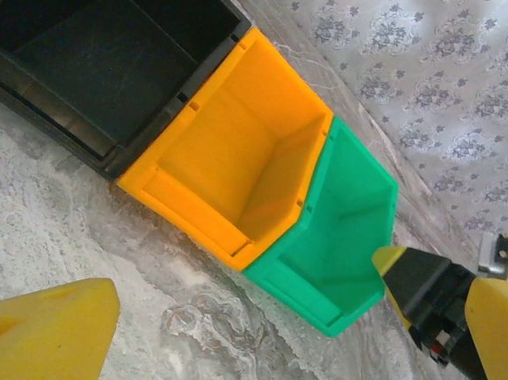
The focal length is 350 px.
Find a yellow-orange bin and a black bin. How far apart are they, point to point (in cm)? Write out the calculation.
Yellow-orange bin: at (225, 173), depth: about 34.4 cm
Black bin: at (110, 37), depth: about 30.7 cm
Offset in the image plane: about 15.4 cm
Depth offset = 34.4 - 30.7 = 3.7 cm
Distance = sqrt(offset in the image plane^2 + depth offset^2) = sqrt(15.4^2 + 3.7^2) = 15.8 cm
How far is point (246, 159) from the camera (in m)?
0.37
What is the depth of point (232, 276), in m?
0.32
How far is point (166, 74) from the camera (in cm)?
33.4
